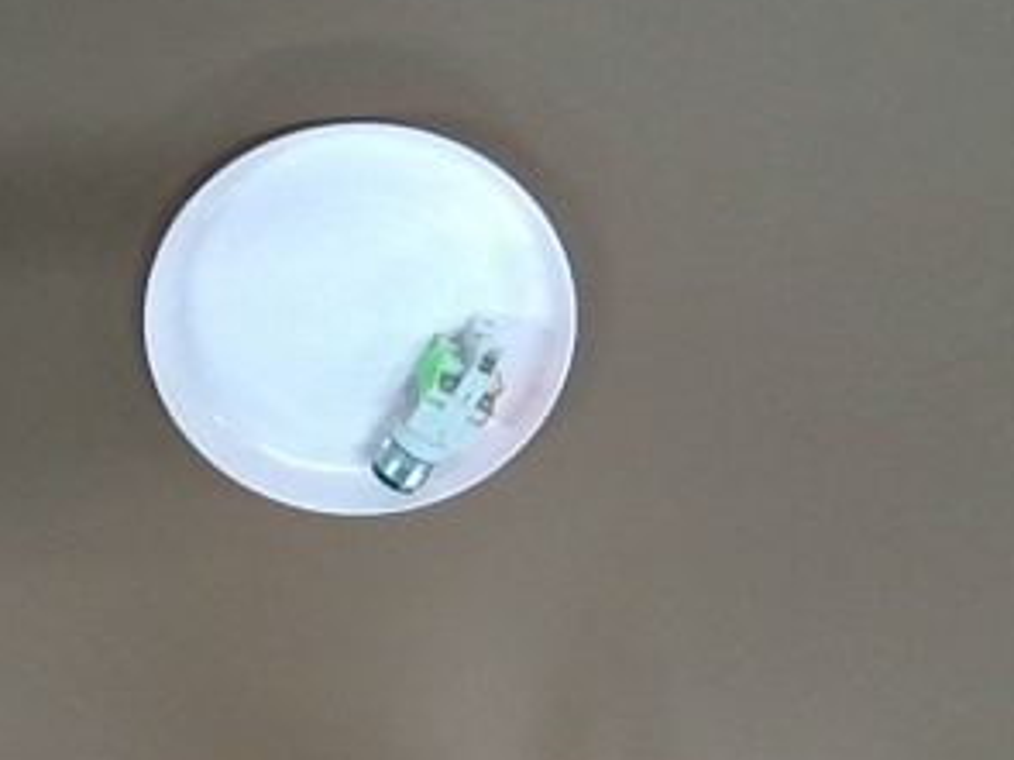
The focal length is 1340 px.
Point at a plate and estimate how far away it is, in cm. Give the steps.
Position in the image: (335, 249)
Endpoints: (146, 319), (575, 319)
Size in the image = 575 - 146 = 429 px
True size: about 18.4 cm
Distance from the camera = focal length * true size / size in the image = 1340 * 18.4 / 429 = 57.5 cm
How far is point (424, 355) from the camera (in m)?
0.587
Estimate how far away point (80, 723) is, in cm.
68.5
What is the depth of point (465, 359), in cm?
57.0
